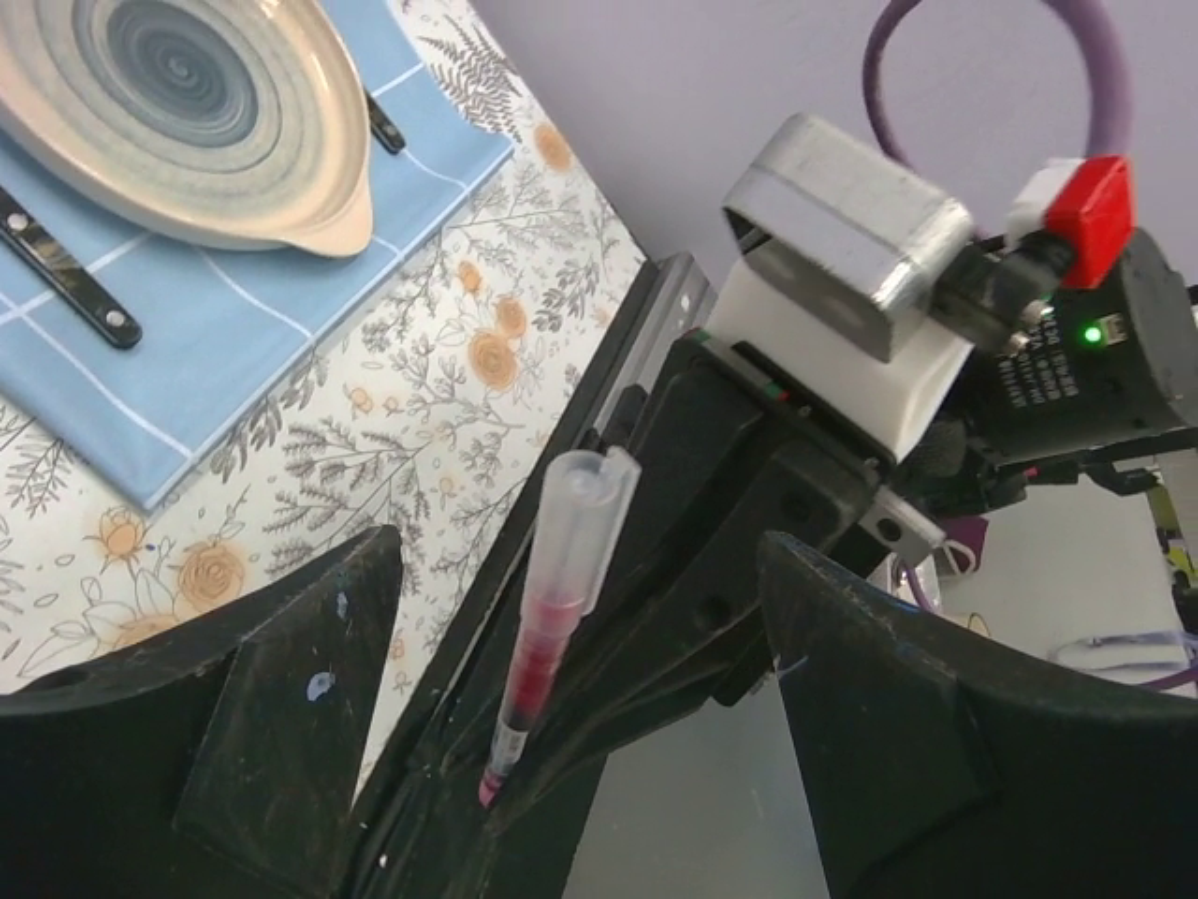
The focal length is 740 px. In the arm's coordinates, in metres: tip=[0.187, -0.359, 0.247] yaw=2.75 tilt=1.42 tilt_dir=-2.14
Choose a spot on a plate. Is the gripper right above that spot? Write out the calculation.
Plate: pixel (210, 120)
Spot straight below the gripper: (151, 669)
Offset right in the picture ≈ -0.045 m, ignoring height (the point only appears right of the landing spot because of the viewpoint)
Offset up in the picture ≈ 0.246 m
Picture right, in the arm's axes = (cos(yaw), sin(yaw)) = (cos(2.75), sin(2.75)) = (-0.924, 0.382)
Picture up, in the arm's axes = (-sin(yaw), cos(yaw)) = (-0.382, -0.924)
Move = offset right * picture right + offset up * picture up = -0.045 * (-0.924, 0.382) + 0.246 * (-0.382, -0.924) = (-0.052, -0.244) m
Goal = tip + move = (0.187, -0.359) + (-0.052, -0.244) = (0.135, -0.603) m
Length of the move = sqrt((-0.052)^2 + (-0.244)^2) = 0.249 m
Lined up (within 0.02 m)? 0.249 >= 0.02, so no
